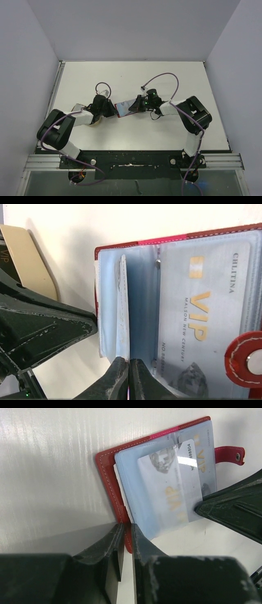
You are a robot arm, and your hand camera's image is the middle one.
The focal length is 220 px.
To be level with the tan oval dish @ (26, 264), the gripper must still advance 17.5 centimeters.
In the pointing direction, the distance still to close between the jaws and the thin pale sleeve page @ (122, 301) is 3.0 centimeters.
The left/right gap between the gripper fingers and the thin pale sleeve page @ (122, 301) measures 0.5 centimeters to the left.
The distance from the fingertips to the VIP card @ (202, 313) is 5.9 centimeters.
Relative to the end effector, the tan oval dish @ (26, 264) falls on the left.
